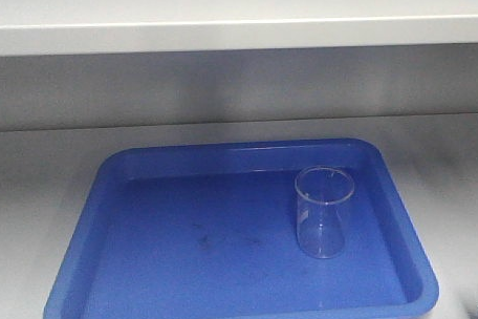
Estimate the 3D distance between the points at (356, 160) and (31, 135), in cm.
45.3
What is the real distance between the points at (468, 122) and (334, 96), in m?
0.199
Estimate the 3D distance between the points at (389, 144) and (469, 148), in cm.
10.9
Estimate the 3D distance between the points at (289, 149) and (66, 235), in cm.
26.6
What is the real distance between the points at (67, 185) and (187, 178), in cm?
14.4
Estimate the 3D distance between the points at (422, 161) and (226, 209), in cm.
26.4
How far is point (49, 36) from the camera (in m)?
0.312
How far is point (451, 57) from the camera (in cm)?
74.6
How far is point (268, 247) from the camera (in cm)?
52.5
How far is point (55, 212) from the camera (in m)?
0.578
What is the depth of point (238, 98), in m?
0.755
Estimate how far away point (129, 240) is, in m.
0.536
